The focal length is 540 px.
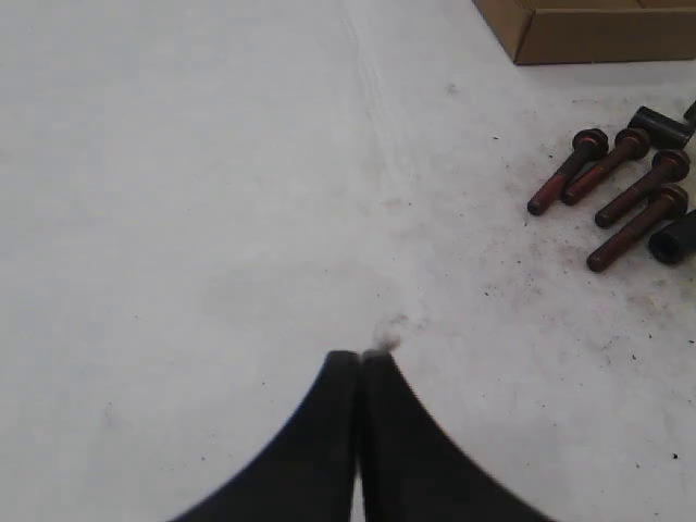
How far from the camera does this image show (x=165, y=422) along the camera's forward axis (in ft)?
0.659

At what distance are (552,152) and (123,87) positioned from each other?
0.269 metres

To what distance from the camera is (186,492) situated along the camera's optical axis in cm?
18.6

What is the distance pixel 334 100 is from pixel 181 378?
0.204 m

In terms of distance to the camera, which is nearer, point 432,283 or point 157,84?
point 432,283

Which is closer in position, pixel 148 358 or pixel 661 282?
pixel 148 358

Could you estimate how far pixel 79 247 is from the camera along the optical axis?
0.829ft

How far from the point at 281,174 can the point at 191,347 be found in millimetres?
112

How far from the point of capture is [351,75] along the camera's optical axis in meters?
0.367

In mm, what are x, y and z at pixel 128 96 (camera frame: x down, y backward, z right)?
(-87, -334, -136)

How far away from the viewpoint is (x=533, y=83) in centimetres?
37.6

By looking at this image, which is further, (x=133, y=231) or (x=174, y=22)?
(x=174, y=22)

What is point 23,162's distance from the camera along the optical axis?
28.8cm

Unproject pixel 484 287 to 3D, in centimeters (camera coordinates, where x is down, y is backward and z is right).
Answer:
(2.4, -25.4, 6.4)

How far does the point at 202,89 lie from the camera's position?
0.344 m

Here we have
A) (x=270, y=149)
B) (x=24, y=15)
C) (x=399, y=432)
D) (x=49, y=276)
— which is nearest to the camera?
(x=399, y=432)

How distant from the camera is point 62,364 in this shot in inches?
8.40

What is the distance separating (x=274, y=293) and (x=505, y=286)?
10.9cm

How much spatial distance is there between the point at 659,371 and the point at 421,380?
4.08 inches

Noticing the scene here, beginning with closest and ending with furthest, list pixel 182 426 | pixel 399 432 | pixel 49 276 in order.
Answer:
pixel 399 432 → pixel 182 426 → pixel 49 276

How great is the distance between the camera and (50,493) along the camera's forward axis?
183mm

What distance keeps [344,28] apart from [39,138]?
224 mm

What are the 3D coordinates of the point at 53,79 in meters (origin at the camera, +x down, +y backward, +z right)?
(-0.099, -0.340, -0.185)
